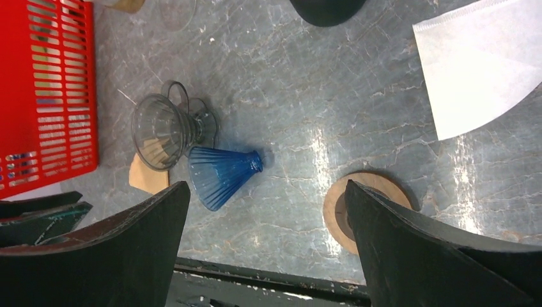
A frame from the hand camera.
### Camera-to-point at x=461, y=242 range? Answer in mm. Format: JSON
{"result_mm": 67}

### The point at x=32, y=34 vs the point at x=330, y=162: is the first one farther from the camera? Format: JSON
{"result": true}

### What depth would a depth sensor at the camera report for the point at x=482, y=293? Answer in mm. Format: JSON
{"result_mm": 58}

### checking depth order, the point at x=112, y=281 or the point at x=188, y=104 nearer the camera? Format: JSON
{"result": "point at x=112, y=281"}

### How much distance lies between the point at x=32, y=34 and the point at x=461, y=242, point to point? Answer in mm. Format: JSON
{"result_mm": 636}

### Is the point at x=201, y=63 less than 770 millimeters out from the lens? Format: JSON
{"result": true}

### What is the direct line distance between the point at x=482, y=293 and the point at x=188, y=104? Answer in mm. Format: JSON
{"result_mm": 399}

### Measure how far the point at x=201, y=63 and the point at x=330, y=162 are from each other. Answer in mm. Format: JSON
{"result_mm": 247}

